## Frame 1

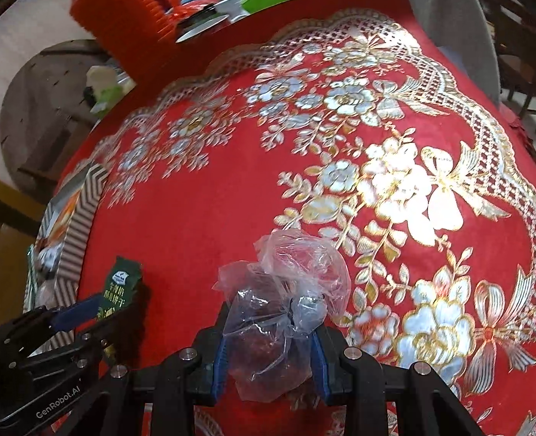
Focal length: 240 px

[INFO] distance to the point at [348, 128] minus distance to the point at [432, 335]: 3 inches
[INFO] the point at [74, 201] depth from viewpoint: 10 inches
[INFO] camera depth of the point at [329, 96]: 8 inches
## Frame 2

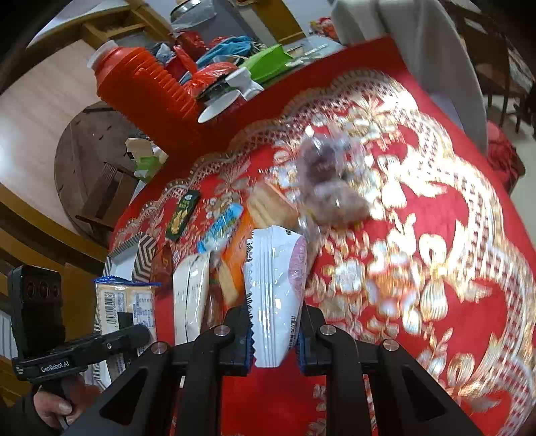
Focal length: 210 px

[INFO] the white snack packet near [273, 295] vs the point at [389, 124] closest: the white snack packet near [273, 295]
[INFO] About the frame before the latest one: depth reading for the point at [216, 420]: 4 inches
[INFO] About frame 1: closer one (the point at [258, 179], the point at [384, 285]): the point at [384, 285]
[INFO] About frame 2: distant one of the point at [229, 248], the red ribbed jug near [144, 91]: the red ribbed jug near [144, 91]
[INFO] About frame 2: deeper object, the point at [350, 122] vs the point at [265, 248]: the point at [350, 122]
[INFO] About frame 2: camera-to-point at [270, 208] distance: 6 inches
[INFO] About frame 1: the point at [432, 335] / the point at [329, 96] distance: 8 inches
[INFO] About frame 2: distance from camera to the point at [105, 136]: 35 inches
